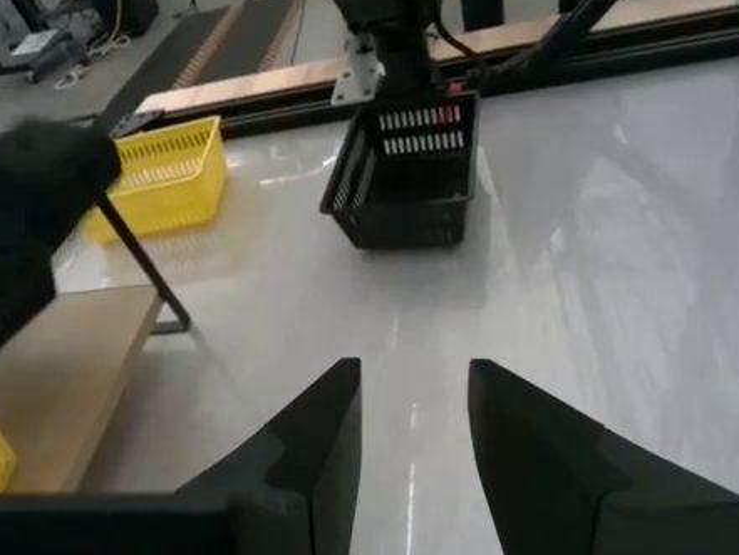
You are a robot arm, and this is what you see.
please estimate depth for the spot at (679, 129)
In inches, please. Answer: Roughly 18.0 inches.
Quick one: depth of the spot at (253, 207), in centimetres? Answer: 52.3 centimetres or so.
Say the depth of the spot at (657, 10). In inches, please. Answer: Looks like 22.5 inches.
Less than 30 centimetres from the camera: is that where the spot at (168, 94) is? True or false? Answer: False.
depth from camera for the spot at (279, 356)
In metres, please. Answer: It's about 0.381 metres away.
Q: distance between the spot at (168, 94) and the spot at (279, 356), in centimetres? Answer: Looks like 55.2 centimetres.
